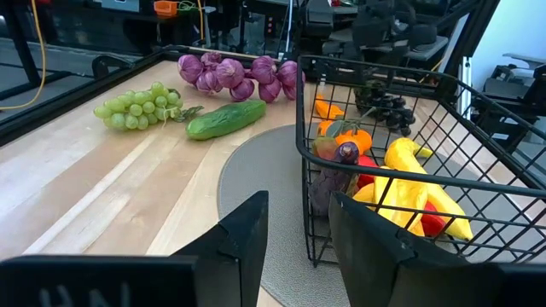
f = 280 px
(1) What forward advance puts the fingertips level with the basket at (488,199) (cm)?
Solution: 21.8 cm more.
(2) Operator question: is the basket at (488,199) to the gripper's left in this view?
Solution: No
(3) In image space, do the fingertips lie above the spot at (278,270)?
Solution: Yes.
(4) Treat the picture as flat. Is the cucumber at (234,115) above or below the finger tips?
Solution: In the picture, the cucumber at (234,115) is above the finger tips.
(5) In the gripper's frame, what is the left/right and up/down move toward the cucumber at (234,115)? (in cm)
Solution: It's 7.6 cm left and 3.4 cm down in the gripper's frame.
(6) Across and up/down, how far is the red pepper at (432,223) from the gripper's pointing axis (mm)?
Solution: Shift 145 mm right and 100 mm down.
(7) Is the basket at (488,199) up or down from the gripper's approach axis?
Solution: For pointing at the basket at (488,199), the required vertical shift in the end effector's frame is down.
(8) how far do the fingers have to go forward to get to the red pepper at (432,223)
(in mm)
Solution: 136 mm from the fingertips.
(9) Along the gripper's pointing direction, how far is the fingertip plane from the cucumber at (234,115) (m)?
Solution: The cucumber at (234,115) is 0.335 m ahead.
